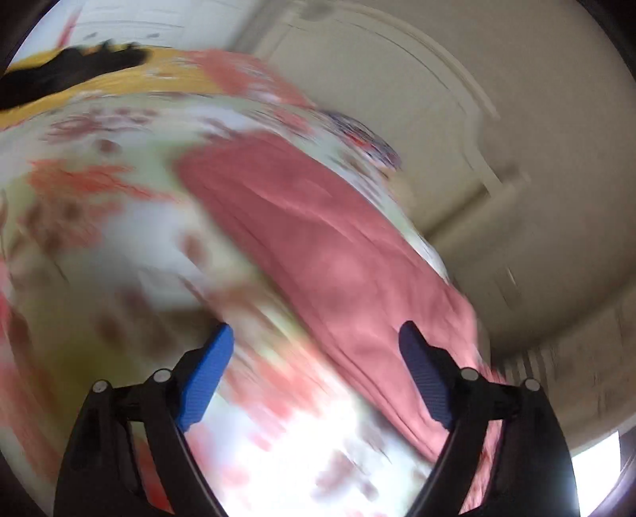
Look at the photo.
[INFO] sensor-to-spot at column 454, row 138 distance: 821 millimetres.
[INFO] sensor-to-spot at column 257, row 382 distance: 100 millimetres.
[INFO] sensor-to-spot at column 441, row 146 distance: 865 millimetres.
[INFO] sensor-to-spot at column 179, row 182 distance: 123 millimetres.
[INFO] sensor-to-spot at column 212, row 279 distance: 112 millimetres.
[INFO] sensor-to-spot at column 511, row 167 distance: 734 millimetres.
